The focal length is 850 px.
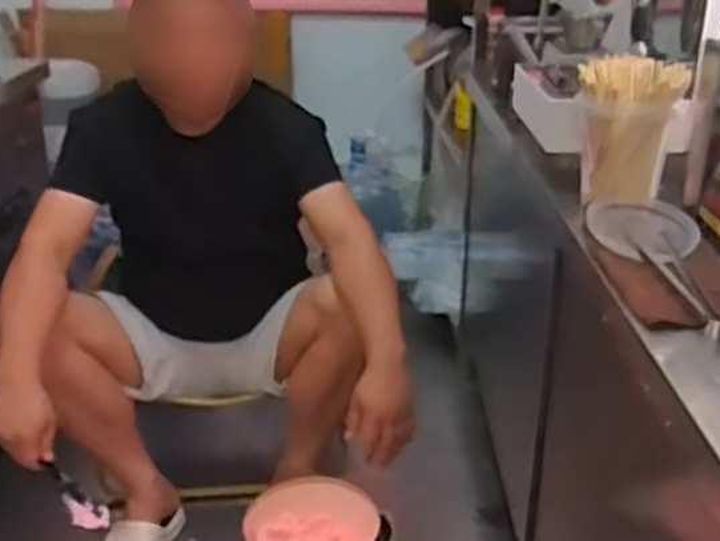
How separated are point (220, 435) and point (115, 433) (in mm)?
533

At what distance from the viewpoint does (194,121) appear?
148.0 centimetres

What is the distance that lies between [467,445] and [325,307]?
0.661 meters

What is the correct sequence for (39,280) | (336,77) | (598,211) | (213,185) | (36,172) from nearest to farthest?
(598,211) < (39,280) < (213,185) < (36,172) < (336,77)

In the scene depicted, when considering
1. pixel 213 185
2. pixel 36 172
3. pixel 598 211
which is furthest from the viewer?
pixel 36 172

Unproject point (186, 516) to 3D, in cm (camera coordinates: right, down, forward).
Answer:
(-33.2, 47.2, 164.3)

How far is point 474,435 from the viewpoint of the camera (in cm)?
195.8

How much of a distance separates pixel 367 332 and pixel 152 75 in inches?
21.92

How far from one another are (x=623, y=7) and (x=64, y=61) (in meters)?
1.575

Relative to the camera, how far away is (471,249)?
6.585ft

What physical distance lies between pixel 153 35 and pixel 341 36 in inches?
43.45

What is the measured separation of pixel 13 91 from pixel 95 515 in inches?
35.22

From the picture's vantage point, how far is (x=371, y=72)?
2442 millimetres

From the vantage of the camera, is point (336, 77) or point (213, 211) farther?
point (336, 77)

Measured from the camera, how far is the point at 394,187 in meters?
2.416

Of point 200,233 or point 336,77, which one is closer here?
point 200,233

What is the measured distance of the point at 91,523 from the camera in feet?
4.238

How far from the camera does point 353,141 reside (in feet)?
7.737

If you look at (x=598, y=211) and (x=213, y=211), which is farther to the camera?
(x=213, y=211)

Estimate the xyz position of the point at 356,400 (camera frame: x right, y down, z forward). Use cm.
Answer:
(-0.6, 20.6, 135.4)

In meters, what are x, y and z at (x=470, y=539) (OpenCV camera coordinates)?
(0.216, 0.525, 1.664)

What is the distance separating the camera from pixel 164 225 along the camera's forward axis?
5.079 ft

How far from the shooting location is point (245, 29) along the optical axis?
147.4cm
